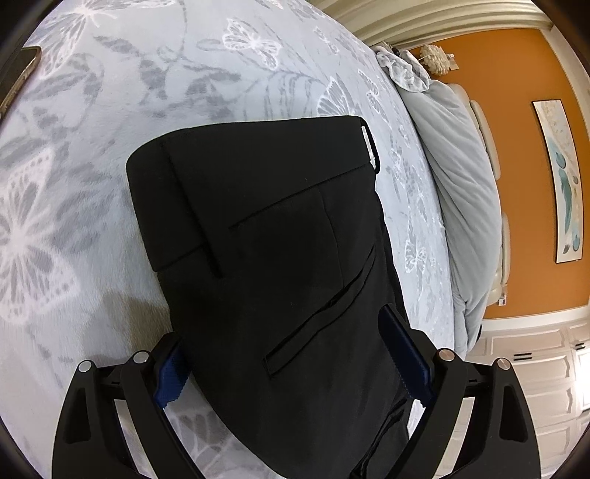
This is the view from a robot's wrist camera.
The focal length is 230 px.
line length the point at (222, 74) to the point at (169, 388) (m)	0.18
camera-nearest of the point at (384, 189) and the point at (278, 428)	point at (278, 428)
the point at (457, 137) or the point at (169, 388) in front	point at (169, 388)
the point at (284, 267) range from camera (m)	0.13
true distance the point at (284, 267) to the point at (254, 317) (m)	0.03
